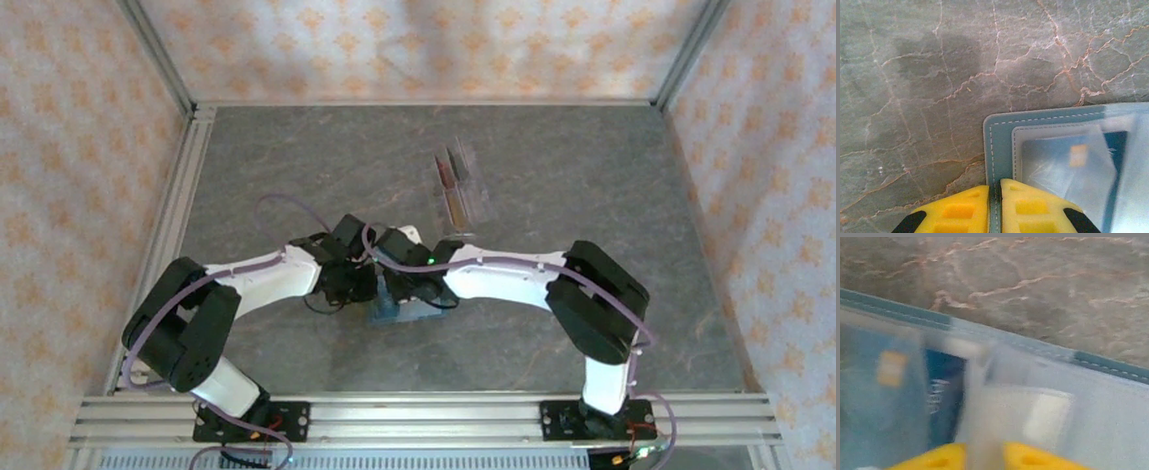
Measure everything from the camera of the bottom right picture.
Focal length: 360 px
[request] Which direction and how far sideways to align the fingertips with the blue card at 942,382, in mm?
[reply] left by 15
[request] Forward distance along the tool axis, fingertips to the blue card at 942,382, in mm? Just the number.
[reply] 34
